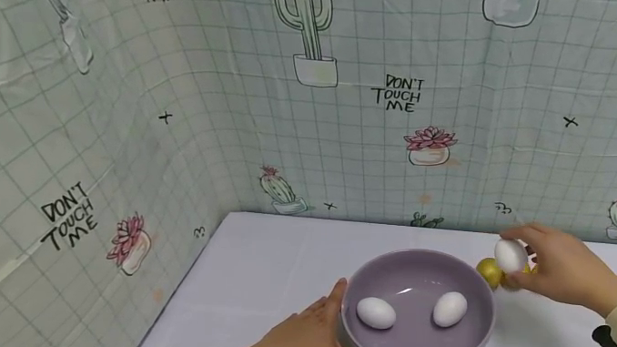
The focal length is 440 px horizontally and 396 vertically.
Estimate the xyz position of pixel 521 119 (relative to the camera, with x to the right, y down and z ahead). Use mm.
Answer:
(310, -92, 615)

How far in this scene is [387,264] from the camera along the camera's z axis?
0.61 metres

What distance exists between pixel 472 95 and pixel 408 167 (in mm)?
171

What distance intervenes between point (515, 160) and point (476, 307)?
0.27 meters

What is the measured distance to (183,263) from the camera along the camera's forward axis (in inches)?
28.34

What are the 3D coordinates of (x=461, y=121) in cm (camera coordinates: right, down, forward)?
(22.5, -8.8, 64.0)

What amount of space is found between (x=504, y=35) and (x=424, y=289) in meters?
0.40

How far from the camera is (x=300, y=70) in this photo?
2.079ft

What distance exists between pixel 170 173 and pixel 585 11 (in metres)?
0.60

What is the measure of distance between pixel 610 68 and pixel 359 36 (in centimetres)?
33.3

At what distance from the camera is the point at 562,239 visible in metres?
0.46

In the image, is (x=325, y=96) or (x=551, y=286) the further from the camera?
(x=325, y=96)

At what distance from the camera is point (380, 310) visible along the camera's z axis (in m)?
0.60

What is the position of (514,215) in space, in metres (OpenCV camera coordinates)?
(0.365, 0.082, 0.737)

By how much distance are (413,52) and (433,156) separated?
19.4cm

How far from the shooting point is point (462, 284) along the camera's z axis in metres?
0.59

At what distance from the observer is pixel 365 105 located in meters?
0.64

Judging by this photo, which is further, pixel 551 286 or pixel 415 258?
pixel 415 258

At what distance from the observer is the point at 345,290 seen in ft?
1.95

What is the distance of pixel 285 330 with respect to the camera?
51.3 centimetres
